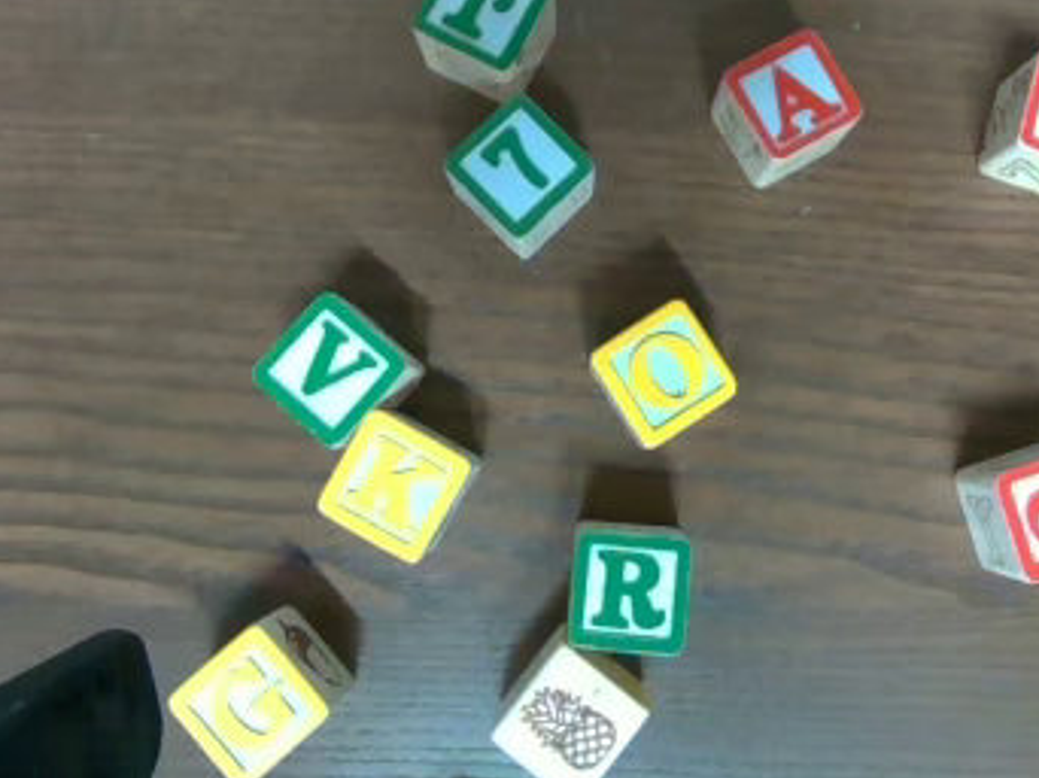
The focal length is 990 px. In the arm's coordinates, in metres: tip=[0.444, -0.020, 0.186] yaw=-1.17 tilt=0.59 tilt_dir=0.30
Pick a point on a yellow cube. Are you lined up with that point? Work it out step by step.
Yellow cube: pixel (660, 369)
Where the gripper would land: (578, 553)
Offset right in the image ≈ 0.021 m
Offset up in the image ≈ 0.047 m
Image right, in the arm's axes = (cos(yaw), sin(yaw)) = (cos(-1.17), sin(-1.17)) = (0.390, -0.921)
Image up, in the arm's axes = (-sin(yaw), cos(yaw)) = (0.921, 0.390)
Move = offset right * image right + offset up * image up = 0.021 * (0.390, -0.921) + 0.047 * (0.921, 0.390) = (0.051, -0.001) m
Goal = tip + move = (0.444, -0.020) + (0.051, -0.001) = (0.495, -0.021) m
Length of the move = sqrt(0.051^2 + (-0.001)^2) = 0.051 m
Lined up (within 0.02 m)? 0.051 >= 0.02, so no
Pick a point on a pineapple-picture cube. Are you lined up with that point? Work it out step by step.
Pineapple-picture cube: pixel (578, 703)
Where the gripper would land: (578, 553)
Offset right in the image ≈ 0.000 m
Offset up in the image ≈ -0.038 m
Image right, in the arm's axes = (cos(yaw), sin(yaw)) = (cos(-1.17), sin(-1.17)) = (0.390, -0.921)
Image up, in the arm's axes = (-sin(yaw), cos(yaw)) = (0.921, 0.390)
Move = offset right * image right + offset up * image up = 0.000 * (0.390, -0.921) + (-0.038) * (0.921, 0.390) = (-0.035, -0.015) m
Goal = tip + move = (0.444, -0.020) + (-0.035, -0.015) = (0.409, -0.035) m
Length of the move = sqrt((-0.035)^2 + (-0.015)^2) = 0.038 m
Lined up (within 0.02 m)? 0.038 >= 0.02, so no
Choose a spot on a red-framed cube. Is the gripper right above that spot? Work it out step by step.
Red-framed cube: pixel (788, 110)
Where the gripper would land: (578, 553)
Offset right in the image ≈ 0.055 m
Offset up in the image ≈ 0.118 m
Image right, in the arm's axes = (cos(yaw), sin(yaw)) = (cos(-1.17), sin(-1.17)) = (0.390, -0.921)
Image up, in the arm's axes = (-sin(yaw), cos(yaw)) = (0.921, 0.390)
Move = offset right * image right + offset up * image up = 0.055 * (0.390, -0.921) + 0.118 * (0.921, 0.390) = (0.130, -0.005) m
Goal = tip + move = (0.444, -0.020) + (0.130, -0.005) = (0.574, -0.025) m
Length of the move = sqrt(0.130^2 + (-0.005)^2) = 0.130 m
Lined up (within 0.02 m)? 0.130 >= 0.02, so no
